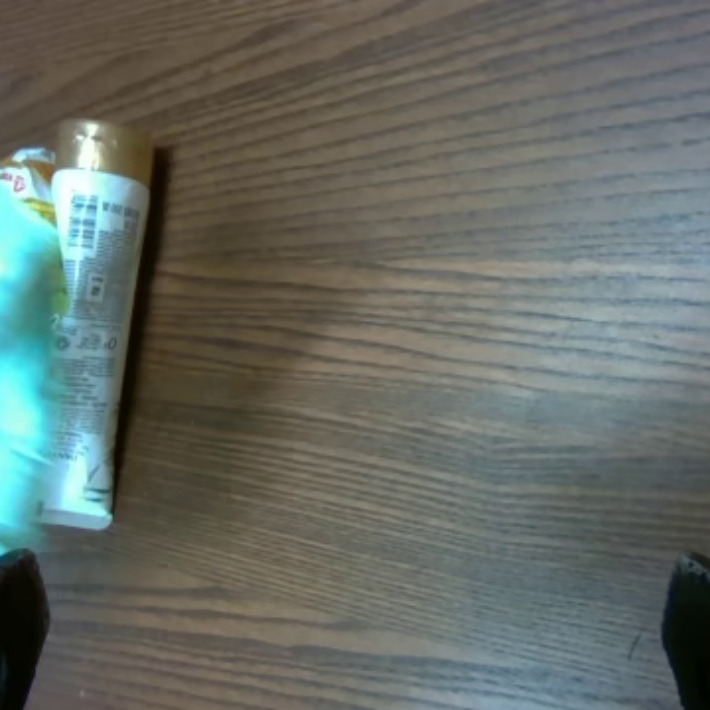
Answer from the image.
To face the gold cap @ 101,146 head-on, the arm should shift in its camera frame up.
Moving straight along its axis, the tool tip reaches the level of the gold cap @ 101,146 after 25cm.
The off-center distance of the gold cap @ 101,146 from the gripper centerline is 12cm to the left.
